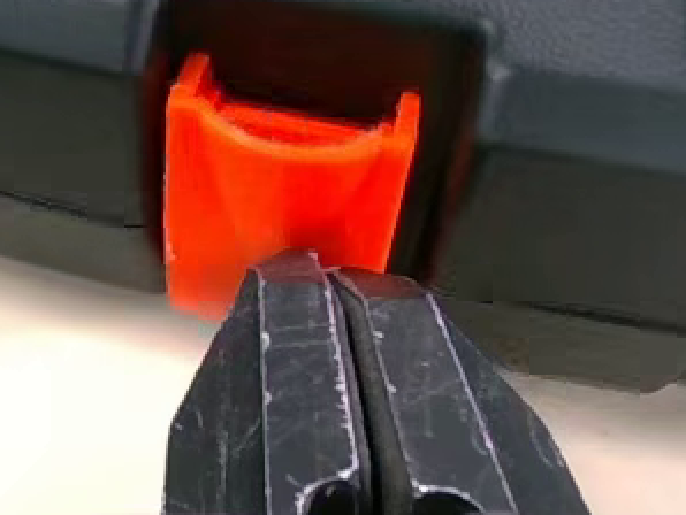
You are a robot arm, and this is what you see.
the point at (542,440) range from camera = 6.9cm
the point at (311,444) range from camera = 6.4cm
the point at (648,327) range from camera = 11.2cm
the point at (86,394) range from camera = 13.1cm
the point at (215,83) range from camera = 9.8cm
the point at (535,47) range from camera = 9.1cm
